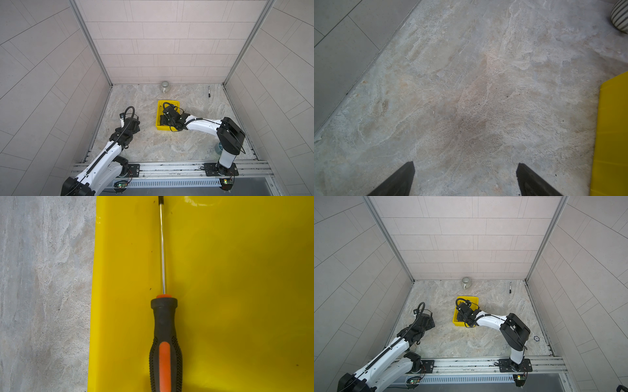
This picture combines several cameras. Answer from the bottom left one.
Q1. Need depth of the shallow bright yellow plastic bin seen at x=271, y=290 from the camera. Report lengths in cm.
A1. 13.0 cm.

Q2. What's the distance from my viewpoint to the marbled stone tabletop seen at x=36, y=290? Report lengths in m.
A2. The marbled stone tabletop seen at x=36, y=290 sits about 0.304 m away.

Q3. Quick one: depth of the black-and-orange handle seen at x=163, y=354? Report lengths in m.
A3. Its depth is about 0.128 m.

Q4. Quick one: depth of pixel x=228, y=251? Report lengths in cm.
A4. 14.7 cm from the camera.

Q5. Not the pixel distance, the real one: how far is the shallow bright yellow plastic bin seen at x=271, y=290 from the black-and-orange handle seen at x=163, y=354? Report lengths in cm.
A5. My estimate is 9.5 cm.

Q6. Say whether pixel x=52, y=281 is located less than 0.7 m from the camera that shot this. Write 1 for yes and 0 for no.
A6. 1

